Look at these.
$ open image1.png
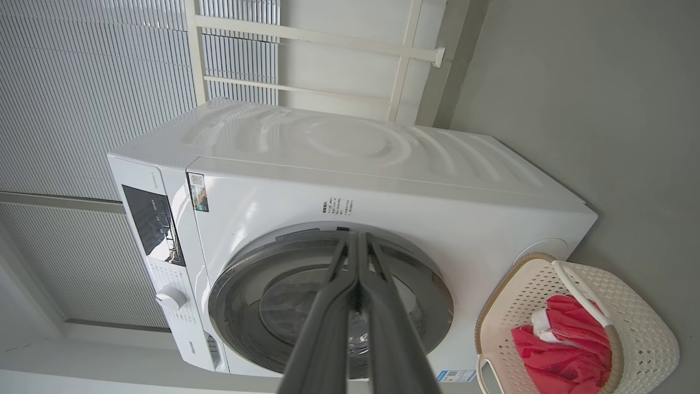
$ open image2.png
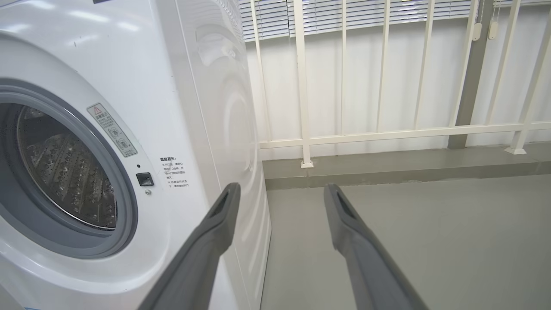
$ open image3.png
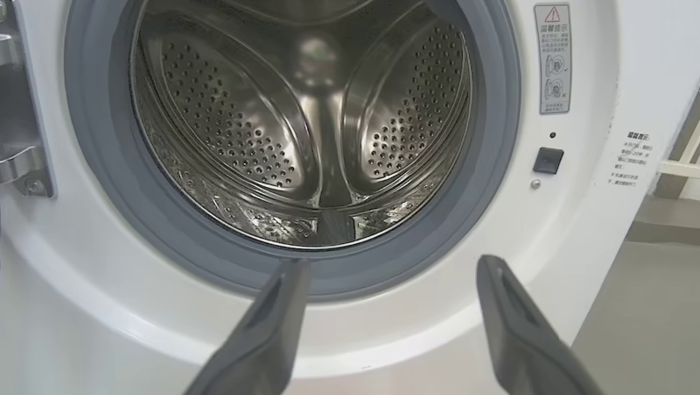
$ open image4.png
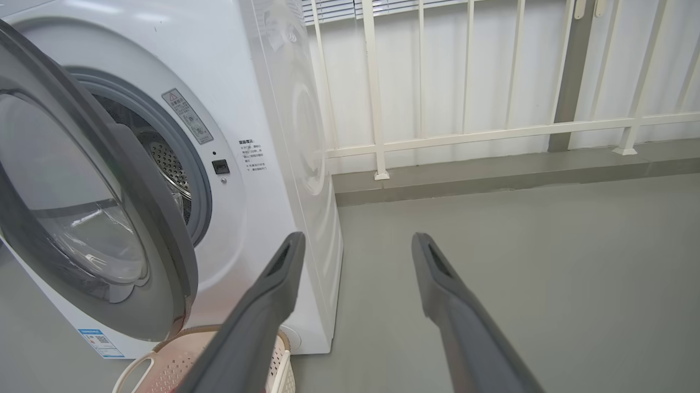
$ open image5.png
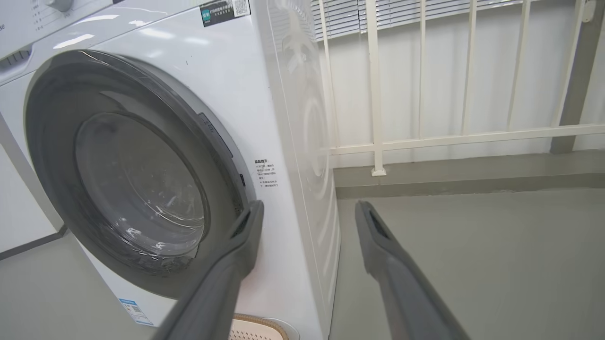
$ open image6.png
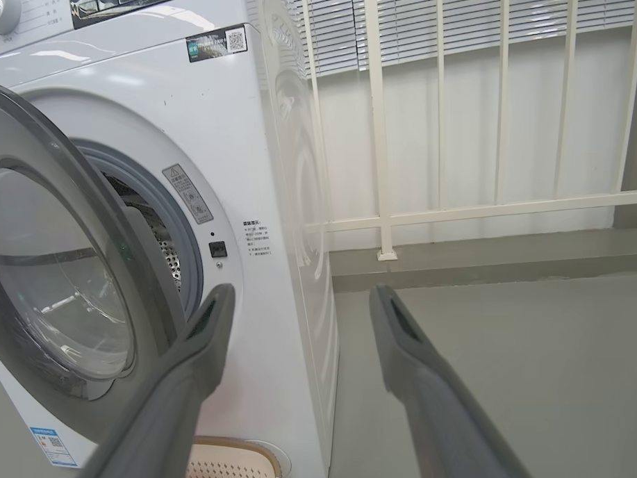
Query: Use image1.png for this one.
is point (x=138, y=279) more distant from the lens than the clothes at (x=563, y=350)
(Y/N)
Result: Y
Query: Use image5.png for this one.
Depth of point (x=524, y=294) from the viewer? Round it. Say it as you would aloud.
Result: fifty-eight centimetres
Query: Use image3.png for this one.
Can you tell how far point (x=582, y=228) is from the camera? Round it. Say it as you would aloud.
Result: thirty-five centimetres
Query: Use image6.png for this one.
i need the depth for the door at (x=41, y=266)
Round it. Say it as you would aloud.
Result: forty-nine centimetres
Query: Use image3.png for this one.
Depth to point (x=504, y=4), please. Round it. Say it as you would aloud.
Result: twenty-nine centimetres
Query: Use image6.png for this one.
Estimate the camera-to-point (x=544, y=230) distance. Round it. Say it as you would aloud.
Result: one hundred forty-one centimetres
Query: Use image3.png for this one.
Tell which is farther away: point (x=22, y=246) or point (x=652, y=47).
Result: point (x=22, y=246)
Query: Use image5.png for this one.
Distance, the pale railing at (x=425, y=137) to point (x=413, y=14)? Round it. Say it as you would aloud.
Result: fifty-six centimetres
